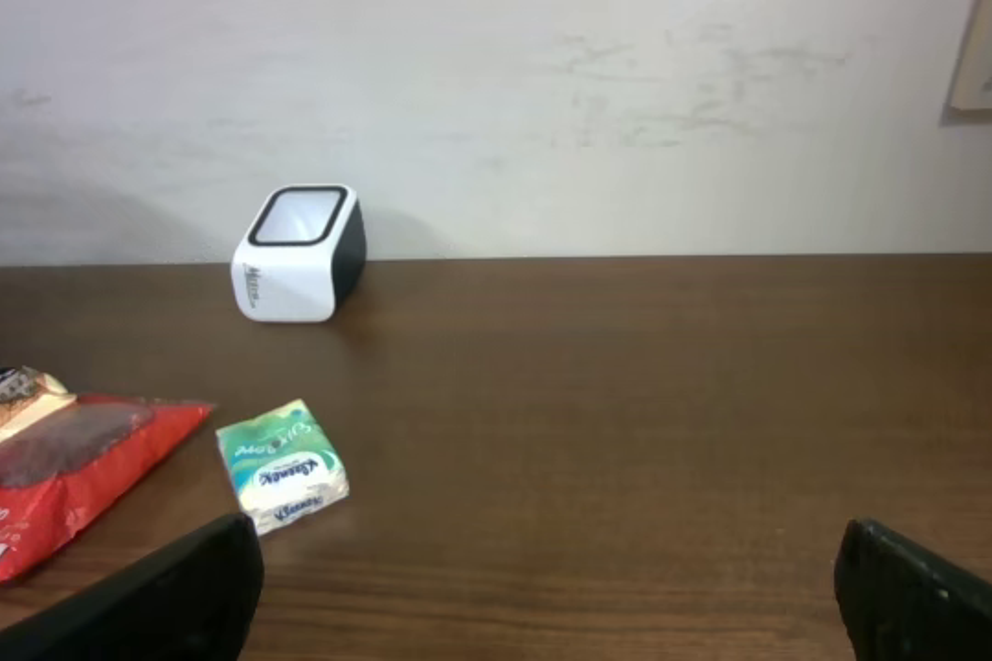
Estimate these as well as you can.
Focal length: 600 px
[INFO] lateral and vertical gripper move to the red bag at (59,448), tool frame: left: 0.27 metres; down: 0.13 metres
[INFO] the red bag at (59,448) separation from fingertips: 0.36 metres
